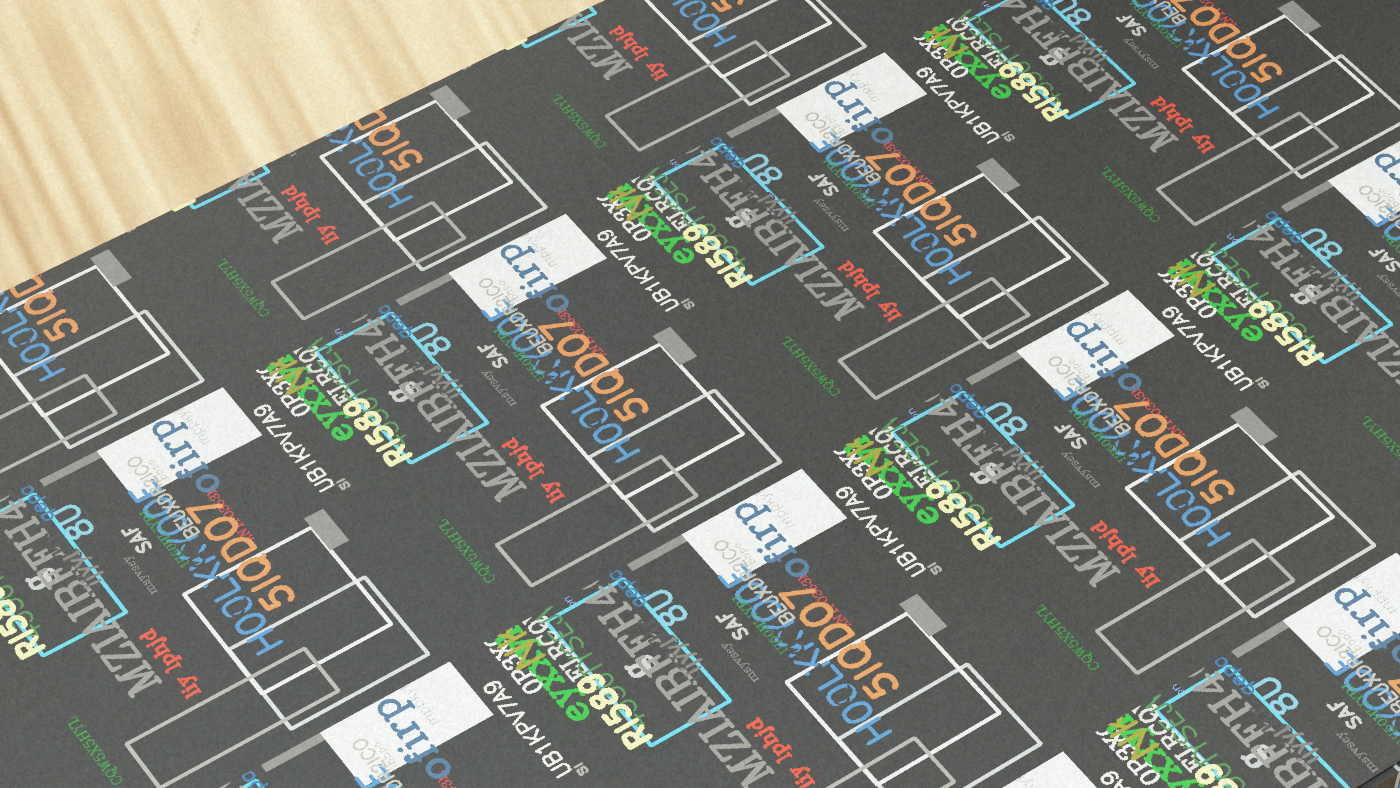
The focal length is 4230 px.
Point (51,273): less than 100 centimetres from camera? Return a boolean. -> true
Please tell me the depth of point (589,360) as seen from the camera. I need it in centimetres. -> 56.4 centimetres
So how far away from us is point (1222,735) in this picture, in centimetres? -> 52.6 centimetres
